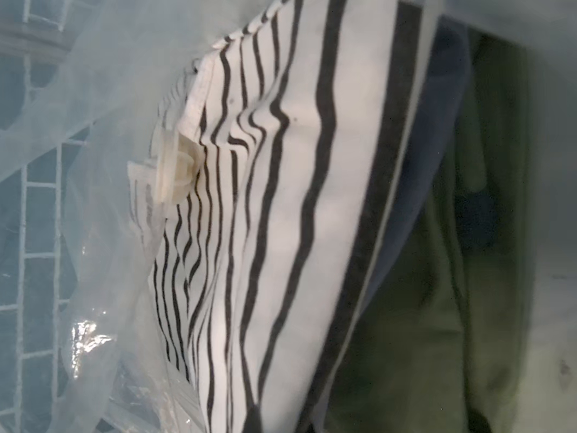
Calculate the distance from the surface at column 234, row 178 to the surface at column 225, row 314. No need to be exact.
Around 5 cm.
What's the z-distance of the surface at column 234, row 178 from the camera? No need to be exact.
I'd say 14 cm.
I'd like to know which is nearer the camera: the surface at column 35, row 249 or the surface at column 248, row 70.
The surface at column 248, row 70 is closer to the camera.
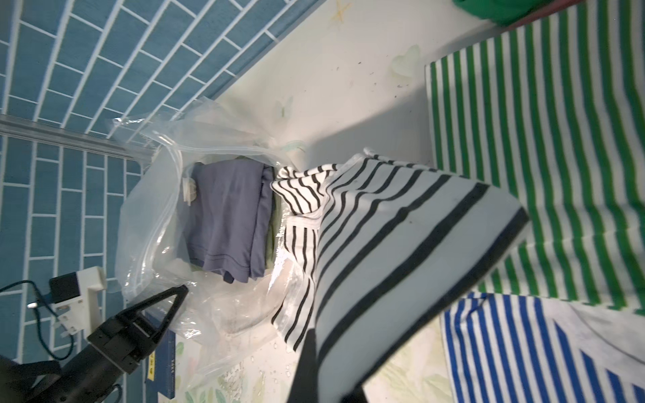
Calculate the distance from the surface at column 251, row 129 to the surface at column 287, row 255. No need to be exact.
Around 23 cm.
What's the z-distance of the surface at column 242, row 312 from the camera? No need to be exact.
I'd say 39 cm.
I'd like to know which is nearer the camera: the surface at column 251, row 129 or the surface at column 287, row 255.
The surface at column 287, row 255 is closer to the camera.
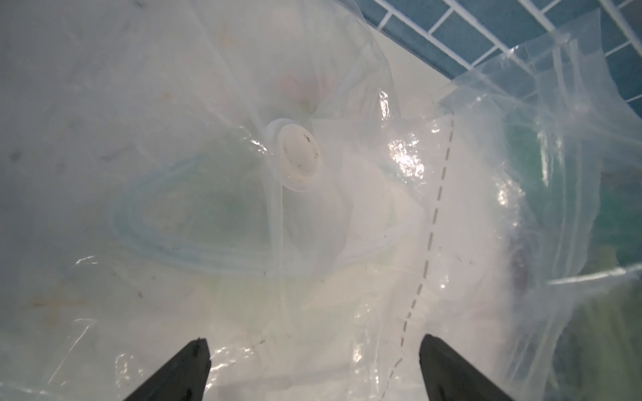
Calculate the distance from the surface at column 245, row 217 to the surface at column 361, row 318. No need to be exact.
Around 13 cm.
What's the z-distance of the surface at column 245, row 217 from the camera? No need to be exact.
I'd say 18 cm.
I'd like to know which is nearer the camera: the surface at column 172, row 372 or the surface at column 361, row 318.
The surface at column 172, row 372 is closer to the camera.
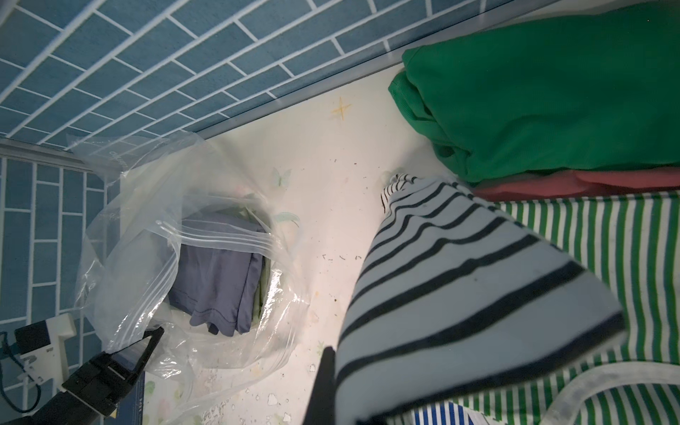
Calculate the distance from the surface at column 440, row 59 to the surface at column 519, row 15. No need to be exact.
Around 11 cm.
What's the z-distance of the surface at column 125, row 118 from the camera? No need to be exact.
I'd say 47 cm.
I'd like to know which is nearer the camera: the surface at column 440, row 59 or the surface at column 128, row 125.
The surface at column 440, row 59 is closer to the camera.
